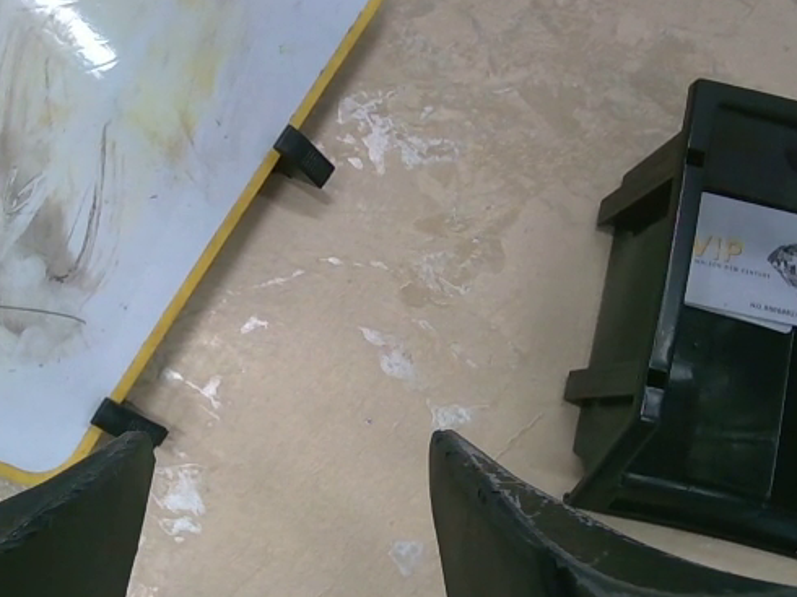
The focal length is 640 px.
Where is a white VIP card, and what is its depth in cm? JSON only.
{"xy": [755, 251], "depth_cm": 31.3}
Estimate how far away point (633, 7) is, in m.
0.34
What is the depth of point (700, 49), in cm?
33.6
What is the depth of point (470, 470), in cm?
11.3
